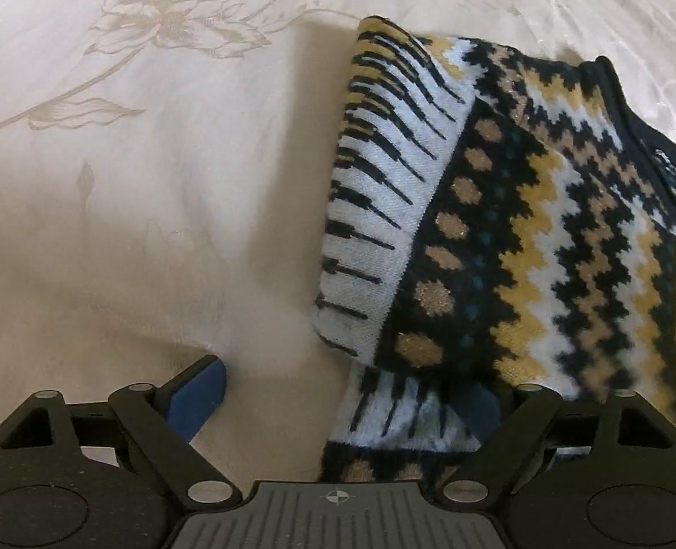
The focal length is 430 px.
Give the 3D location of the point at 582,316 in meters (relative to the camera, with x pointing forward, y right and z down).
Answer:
(0.151, 0.097, 0.017)

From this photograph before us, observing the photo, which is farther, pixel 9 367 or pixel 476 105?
pixel 476 105

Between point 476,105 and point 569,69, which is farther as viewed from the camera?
point 569,69

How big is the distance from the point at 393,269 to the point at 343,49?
11.0 centimetres

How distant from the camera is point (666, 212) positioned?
0.626ft

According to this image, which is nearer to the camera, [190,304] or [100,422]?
[100,422]

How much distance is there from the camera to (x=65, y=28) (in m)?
0.158

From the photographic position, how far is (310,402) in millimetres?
132

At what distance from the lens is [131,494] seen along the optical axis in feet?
0.186

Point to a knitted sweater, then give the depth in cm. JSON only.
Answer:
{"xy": [562, 239], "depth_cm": 16.0}

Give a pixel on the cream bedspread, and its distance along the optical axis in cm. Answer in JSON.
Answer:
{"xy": [109, 168], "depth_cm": 14.0}

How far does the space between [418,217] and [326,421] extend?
77 millimetres

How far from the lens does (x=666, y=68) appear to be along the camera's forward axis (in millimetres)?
262

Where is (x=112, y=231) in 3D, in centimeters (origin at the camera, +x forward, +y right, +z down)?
(13.3, -7.7, -1.5)

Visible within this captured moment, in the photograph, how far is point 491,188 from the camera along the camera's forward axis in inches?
6.39

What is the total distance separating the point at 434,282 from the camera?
14.3 centimetres

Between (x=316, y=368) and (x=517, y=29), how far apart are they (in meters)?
0.230

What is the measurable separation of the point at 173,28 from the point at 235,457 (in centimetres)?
18.2

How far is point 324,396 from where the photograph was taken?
0.133 meters
